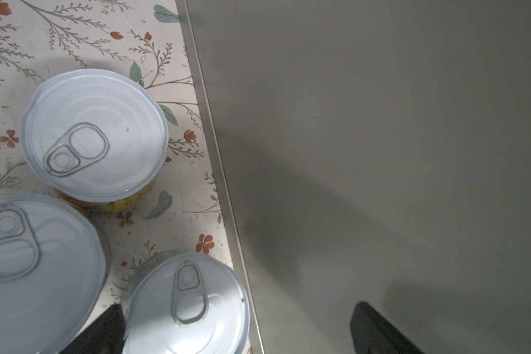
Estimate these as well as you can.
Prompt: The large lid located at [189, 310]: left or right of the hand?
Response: left

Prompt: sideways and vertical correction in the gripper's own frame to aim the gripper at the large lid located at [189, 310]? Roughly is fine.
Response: left 3 centimeters and down 4 centimeters

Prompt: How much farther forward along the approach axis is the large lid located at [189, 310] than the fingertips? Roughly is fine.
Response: ~3 centimeters

